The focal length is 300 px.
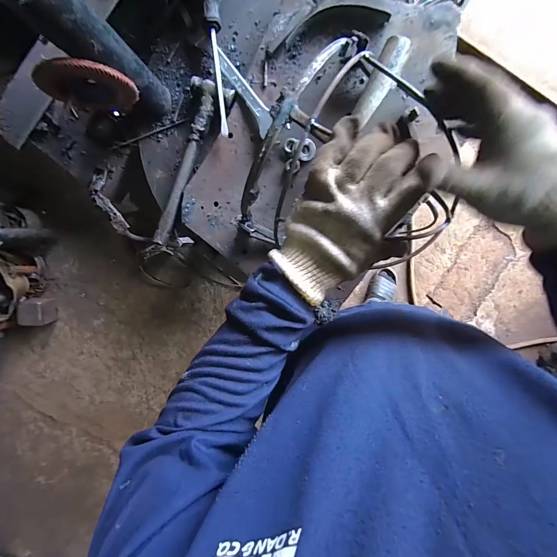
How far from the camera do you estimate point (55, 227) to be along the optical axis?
128.0 centimetres

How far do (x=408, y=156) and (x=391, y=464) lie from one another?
240 mm

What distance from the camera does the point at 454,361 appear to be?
261mm

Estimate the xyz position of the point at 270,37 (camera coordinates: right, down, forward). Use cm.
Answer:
(-1.0, -32.1, 39.6)

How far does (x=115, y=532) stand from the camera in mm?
215

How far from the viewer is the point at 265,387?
0.977ft

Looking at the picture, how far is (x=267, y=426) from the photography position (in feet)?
0.836

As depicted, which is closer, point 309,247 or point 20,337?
point 309,247

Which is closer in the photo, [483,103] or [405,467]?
[405,467]

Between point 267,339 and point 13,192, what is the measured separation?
1516 mm

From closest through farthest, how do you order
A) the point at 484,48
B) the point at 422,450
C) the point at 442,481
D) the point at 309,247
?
the point at 442,481
the point at 422,450
the point at 309,247
the point at 484,48

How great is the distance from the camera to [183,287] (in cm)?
131.8

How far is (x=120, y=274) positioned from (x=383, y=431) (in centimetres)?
136.7

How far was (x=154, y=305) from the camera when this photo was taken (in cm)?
134.3

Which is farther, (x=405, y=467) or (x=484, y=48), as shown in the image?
(x=484, y=48)

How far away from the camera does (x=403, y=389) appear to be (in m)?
0.244

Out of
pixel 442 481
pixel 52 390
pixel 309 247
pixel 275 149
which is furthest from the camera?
pixel 52 390

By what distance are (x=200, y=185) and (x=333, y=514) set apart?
400 mm

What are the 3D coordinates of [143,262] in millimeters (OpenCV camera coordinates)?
(-579, -67, 1277)

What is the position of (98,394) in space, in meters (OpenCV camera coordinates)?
(-0.814, 0.528, 1.353)

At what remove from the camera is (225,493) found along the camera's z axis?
205 millimetres

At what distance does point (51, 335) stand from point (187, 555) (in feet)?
5.108
